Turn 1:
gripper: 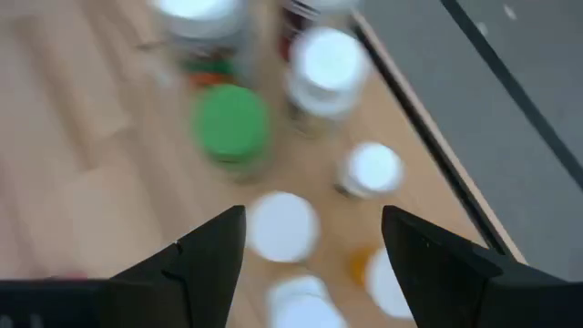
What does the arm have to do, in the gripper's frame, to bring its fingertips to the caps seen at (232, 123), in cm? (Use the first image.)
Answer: For the tool tip to get to the caps seen at (232, 123), move it 4.4 centimetres left, 1.8 centimetres up and 7.4 centimetres forward.
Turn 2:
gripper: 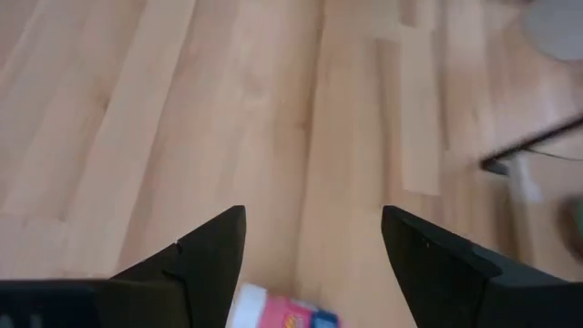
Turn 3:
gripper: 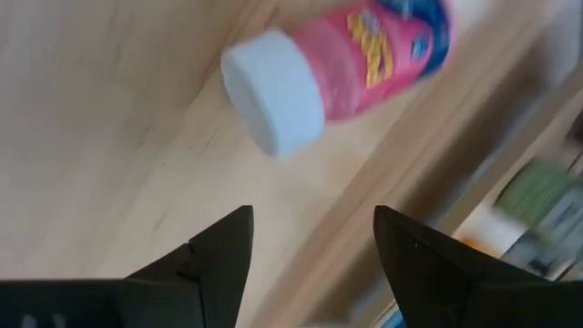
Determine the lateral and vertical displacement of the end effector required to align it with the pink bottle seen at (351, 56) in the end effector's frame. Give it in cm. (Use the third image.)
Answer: Aiming the tool tip at the pink bottle seen at (351, 56) without moving forward requires 0.7 centimetres right and 5.5 centimetres up.
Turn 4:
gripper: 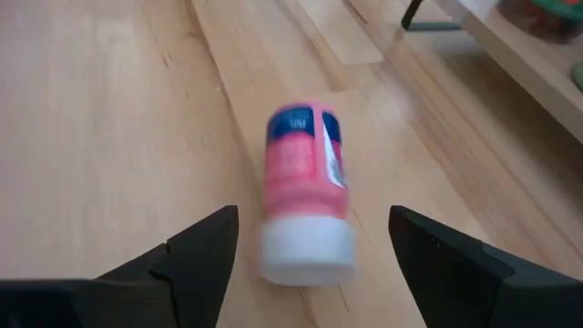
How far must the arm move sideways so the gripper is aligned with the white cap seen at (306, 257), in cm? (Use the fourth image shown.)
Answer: The off-center distance of the white cap seen at (306, 257) from the gripper centerline is 0.5 centimetres left.
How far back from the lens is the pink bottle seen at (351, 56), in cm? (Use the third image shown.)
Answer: In camera coordinates, the pink bottle seen at (351, 56) has a depth of 8.5 centimetres.
